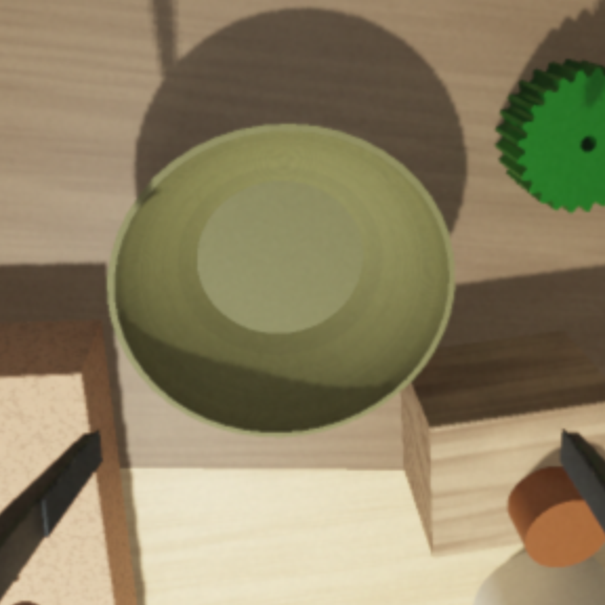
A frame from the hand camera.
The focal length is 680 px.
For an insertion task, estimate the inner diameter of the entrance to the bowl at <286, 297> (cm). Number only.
10.2
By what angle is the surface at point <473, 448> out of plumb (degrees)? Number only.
90
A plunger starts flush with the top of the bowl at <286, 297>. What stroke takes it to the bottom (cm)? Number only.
2.8
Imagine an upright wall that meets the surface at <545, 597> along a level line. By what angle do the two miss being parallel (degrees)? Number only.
4
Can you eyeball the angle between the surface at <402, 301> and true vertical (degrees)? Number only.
43
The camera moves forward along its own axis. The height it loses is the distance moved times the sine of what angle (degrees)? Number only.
63
